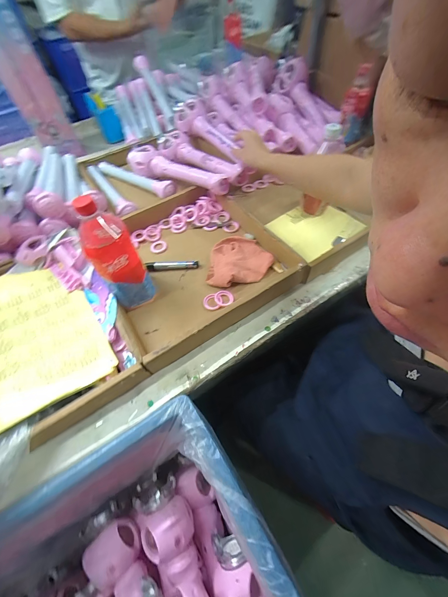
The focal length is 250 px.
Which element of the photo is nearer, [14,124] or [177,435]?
[177,435]

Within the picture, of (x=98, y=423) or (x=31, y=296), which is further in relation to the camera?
(x=31, y=296)

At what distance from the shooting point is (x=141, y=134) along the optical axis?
0.94 meters

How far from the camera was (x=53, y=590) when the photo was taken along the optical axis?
517 mm

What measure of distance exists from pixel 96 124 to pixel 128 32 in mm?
391

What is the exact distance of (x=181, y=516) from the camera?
41.2 centimetres

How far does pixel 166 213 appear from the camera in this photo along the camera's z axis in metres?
0.65

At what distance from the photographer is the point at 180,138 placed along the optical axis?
2.483ft

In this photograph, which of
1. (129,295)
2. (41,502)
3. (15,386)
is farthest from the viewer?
(129,295)

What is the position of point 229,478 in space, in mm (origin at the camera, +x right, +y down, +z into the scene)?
(8, 236, 328)

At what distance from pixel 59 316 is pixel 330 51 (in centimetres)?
102.5

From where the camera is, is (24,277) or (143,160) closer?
(24,277)

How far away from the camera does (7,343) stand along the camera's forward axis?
417 mm

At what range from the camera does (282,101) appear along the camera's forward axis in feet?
2.45

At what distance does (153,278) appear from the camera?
0.56 meters

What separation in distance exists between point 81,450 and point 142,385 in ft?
0.39

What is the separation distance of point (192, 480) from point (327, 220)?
2.115 ft

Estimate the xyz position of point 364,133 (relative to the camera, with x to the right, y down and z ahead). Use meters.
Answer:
(0.399, -0.466, 0.705)

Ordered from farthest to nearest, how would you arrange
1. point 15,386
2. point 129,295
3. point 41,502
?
1. point 129,295
2. point 15,386
3. point 41,502

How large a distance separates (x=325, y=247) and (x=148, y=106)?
886mm

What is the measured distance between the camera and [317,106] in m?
0.80

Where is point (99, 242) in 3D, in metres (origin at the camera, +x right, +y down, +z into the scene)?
(-0.229, -0.102, 0.458)

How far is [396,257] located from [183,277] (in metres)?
0.50
